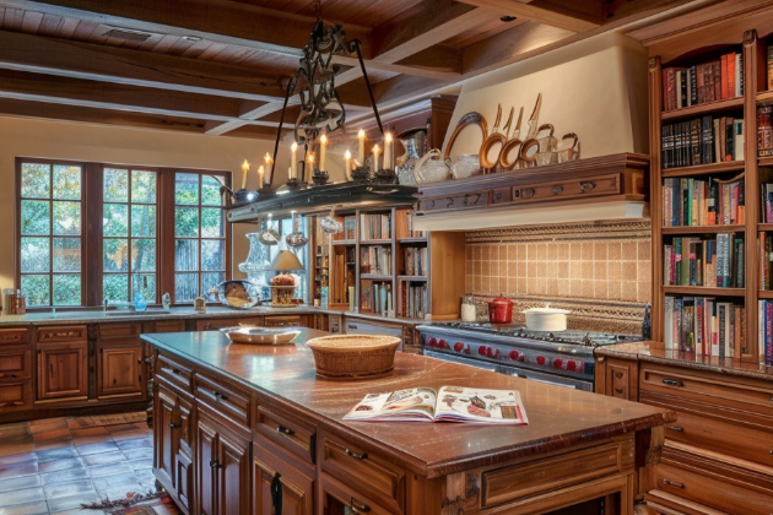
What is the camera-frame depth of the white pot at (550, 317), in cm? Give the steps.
Edges: (524, 311), (569, 313)
Actual span across the line of sight ≈ 30.6 cm
Span in pixels = √((569 - 524)² + (313 - 311)²) = 45 px
Focal length ≈ 680 px
Depth = focal length × actual span / span in pixels = 680 × 30.6 / 45 = 462.4 cm
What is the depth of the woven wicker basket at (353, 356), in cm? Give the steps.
Edges: (306, 343), (401, 343)
Actual span across the line of sight ≈ 38.9 cm
Span in pixels = 401 - 306 = 95 px
Depth = focal length × actual span / span in pixels = 680 × 38.9 / 95 = 278.4 cm
